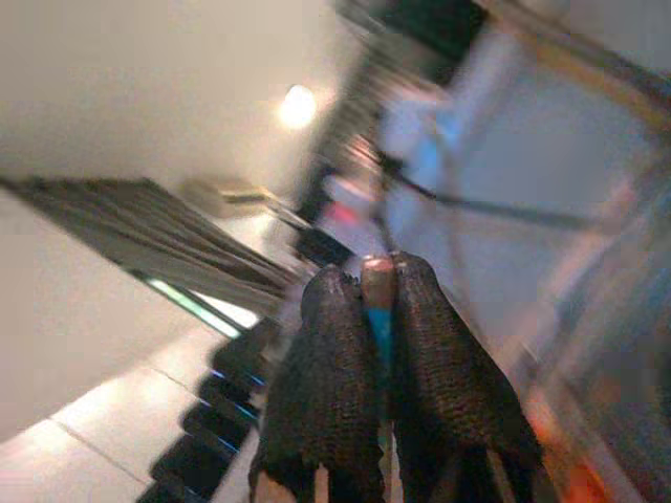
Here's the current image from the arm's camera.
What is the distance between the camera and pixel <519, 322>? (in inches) Close to 17.4 inches.
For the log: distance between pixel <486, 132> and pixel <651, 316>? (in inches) It's about 8.5 inches.
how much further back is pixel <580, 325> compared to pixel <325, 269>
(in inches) 12.8 inches farther.
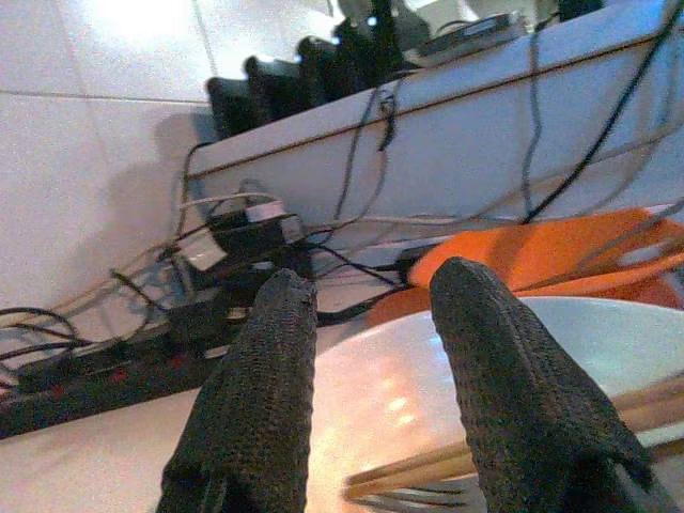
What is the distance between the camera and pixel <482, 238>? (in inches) Close to 15.1 inches.
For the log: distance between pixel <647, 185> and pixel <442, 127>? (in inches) It's about 8.3 inches.
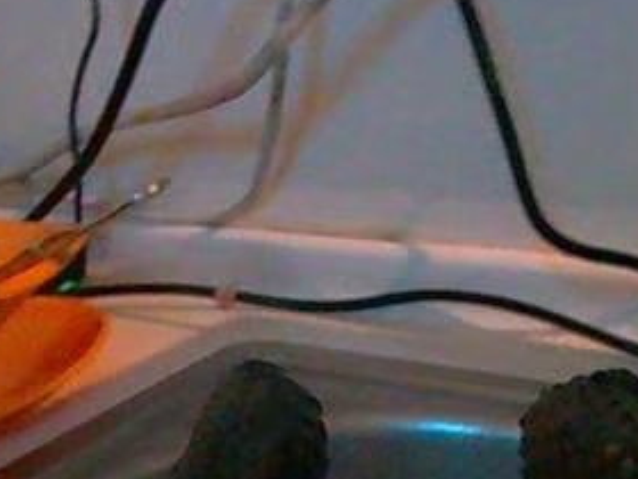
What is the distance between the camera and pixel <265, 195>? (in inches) Close to 17.9 inches.
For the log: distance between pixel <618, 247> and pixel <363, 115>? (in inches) It's about 5.0 inches.
